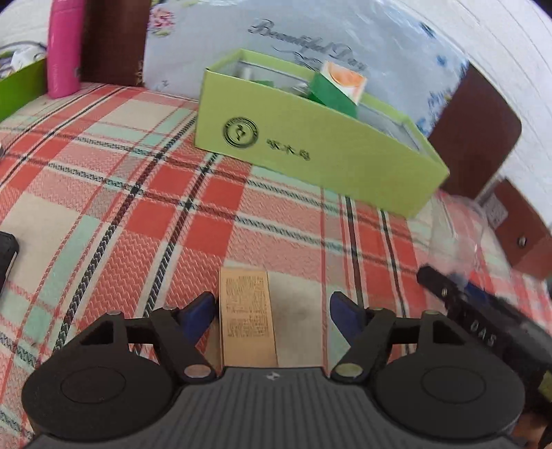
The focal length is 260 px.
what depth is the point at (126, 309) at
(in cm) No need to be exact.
14

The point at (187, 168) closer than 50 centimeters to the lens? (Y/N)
Y

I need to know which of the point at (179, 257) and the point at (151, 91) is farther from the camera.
point at (151, 91)

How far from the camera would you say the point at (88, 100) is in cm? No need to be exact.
26

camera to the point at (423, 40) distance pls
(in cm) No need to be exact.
24

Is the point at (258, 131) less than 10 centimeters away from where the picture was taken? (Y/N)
N

